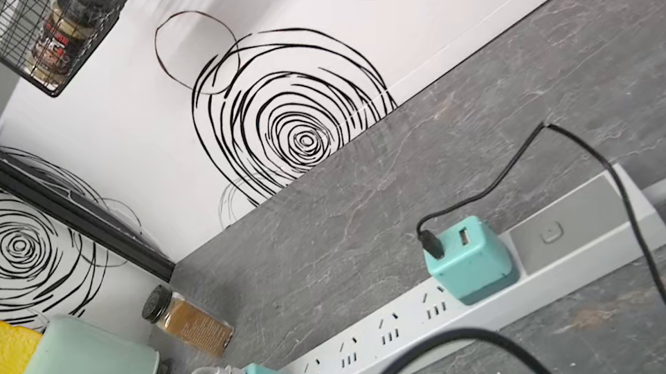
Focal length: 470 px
Query: What sign is the light-teal cube charger at (x=476, y=269)'s horizontal offset from centre if leftward counts as positive, positive or negative?
Result: negative
Query: Which way does the power strip at (x=573, y=243) travel if it's shoved outward, away from the photo's middle, right or left?
Result: right
